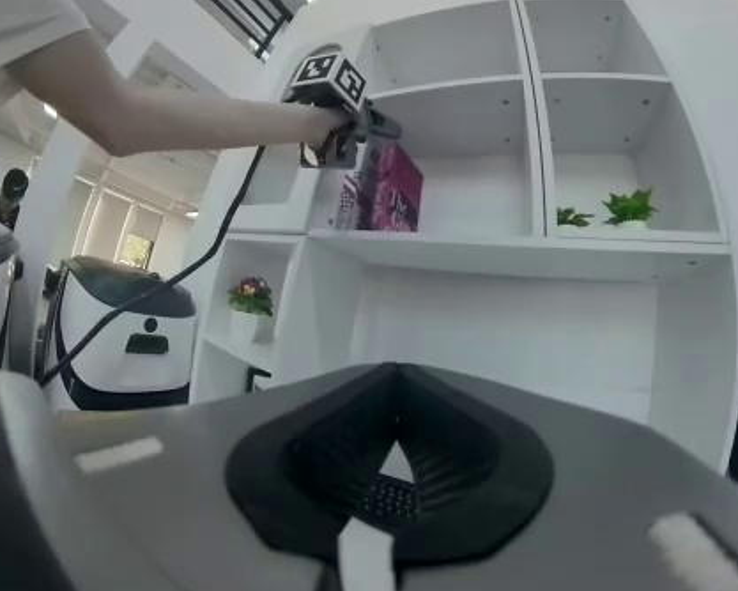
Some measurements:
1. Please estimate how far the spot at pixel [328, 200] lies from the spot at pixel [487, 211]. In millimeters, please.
368
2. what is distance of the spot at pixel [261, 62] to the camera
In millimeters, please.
1566
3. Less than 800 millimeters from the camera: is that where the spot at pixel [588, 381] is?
Yes.
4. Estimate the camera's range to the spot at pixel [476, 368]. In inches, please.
22.2
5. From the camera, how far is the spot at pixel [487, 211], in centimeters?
56.5
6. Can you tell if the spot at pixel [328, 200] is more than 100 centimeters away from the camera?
No.
